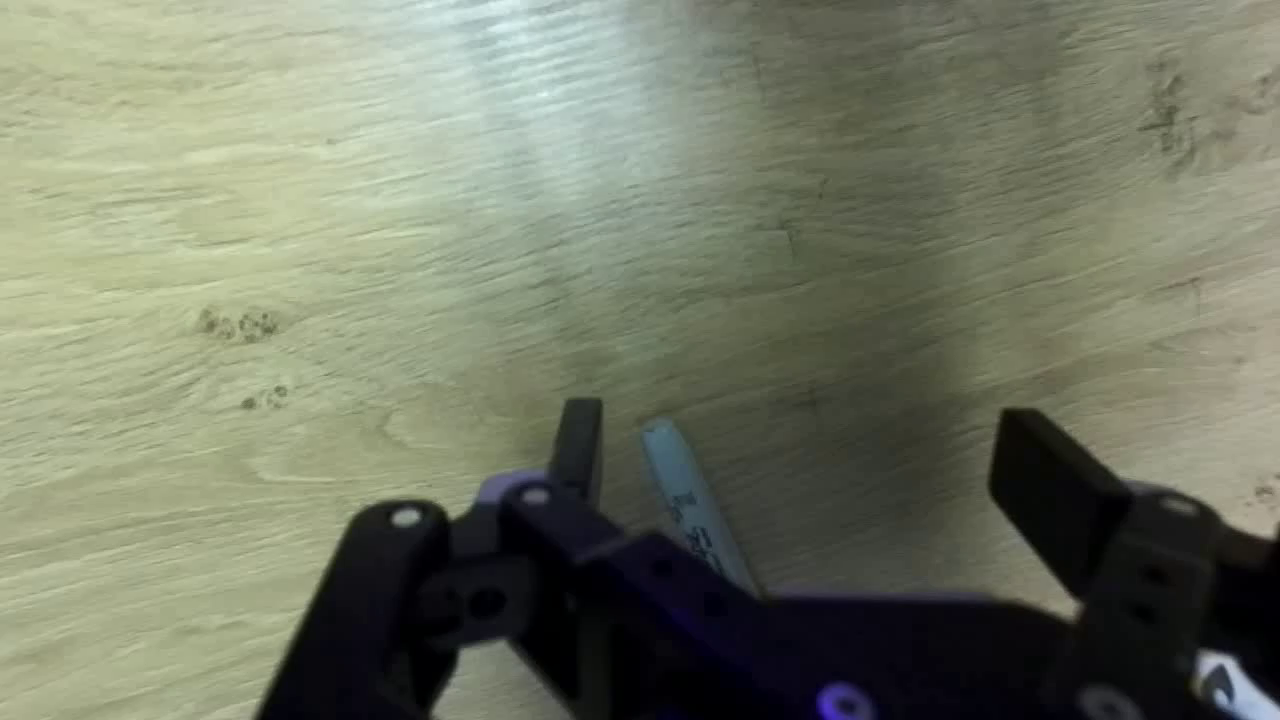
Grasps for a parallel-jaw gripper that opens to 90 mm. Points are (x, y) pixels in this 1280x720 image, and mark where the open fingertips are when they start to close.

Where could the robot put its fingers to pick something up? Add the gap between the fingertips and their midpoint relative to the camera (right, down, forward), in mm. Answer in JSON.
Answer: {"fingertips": [[633, 537], [752, 474]], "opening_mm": 51, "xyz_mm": [18, 54, 277]}

